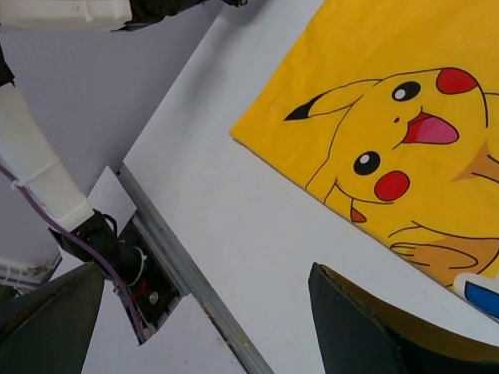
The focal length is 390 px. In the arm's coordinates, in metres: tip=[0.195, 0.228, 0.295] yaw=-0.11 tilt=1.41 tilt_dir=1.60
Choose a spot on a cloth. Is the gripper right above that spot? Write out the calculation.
Cloth: at (398, 111)
Spot straight below the gripper: (425, 359)
Gap right in the picture ≈ 0.030 m (measured in the arm's xy plane; from this camera angle, the point appears left of the landing spot)
Gap up in the picture ≈ 0.257 m
Picture right, in the arm's axes = (cos(yaw), sin(yaw)) = (cos(-0.11), sin(-0.11)) = (0.994, -0.110)
Picture up, in the arm's axes = (-sin(yaw), cos(yaw)) = (0.110, 0.994)
Move = gap right · picture right + gap up · picture up = 0.030 · (0.994, -0.110) + 0.257 · (0.110, 0.994) = (0.058, 0.252) m
New position = tip + move = (0.195, 0.228) + (0.058, 0.252) = (0.253, 0.480) m
Distance to move = √(0.058² + 0.252²) = 0.259 m
Lined up (within 0.02 m)? 0.259 ≥ 0.02, so no
